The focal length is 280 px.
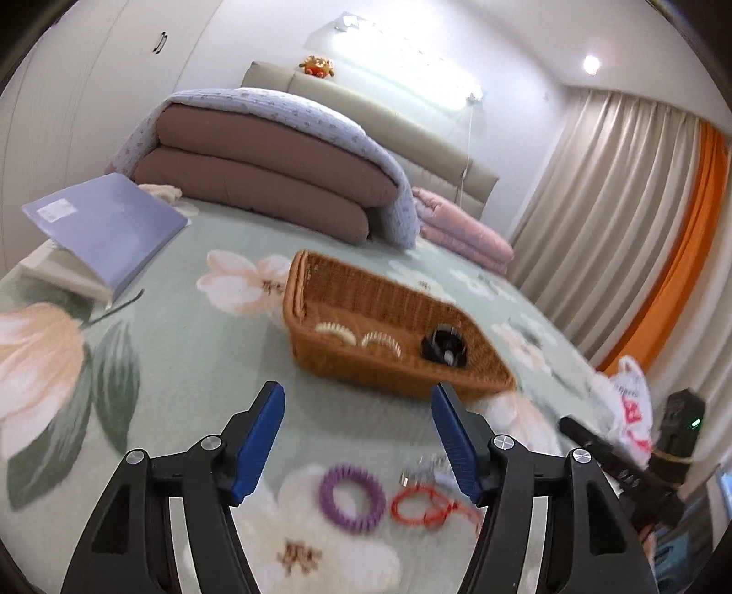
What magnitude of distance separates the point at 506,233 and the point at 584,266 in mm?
930

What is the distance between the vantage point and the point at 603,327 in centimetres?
127.2

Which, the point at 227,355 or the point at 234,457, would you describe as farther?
the point at 227,355

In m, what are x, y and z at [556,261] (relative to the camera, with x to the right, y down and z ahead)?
(1.425, -0.381, 1.683)

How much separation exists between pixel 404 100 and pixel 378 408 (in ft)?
6.61

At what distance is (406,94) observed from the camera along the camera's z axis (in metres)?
1.50

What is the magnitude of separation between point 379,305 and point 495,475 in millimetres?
347

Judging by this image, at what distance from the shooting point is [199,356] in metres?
0.23

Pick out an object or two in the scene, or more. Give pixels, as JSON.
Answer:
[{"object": "folder", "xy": [108, 226]}, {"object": "purple ring", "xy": [350, 498]}, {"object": "red cord", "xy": [423, 505]}]

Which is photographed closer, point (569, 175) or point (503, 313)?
point (503, 313)

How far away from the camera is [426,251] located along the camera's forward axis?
3.562 ft

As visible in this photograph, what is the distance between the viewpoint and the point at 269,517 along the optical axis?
0.464 feet

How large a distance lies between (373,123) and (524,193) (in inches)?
60.31

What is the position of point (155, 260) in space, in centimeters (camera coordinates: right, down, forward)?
(-27.2, -7.0, 29.9)

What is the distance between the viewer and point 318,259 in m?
0.37

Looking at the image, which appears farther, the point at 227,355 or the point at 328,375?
the point at 328,375

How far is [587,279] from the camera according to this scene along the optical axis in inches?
56.11

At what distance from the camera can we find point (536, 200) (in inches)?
76.72
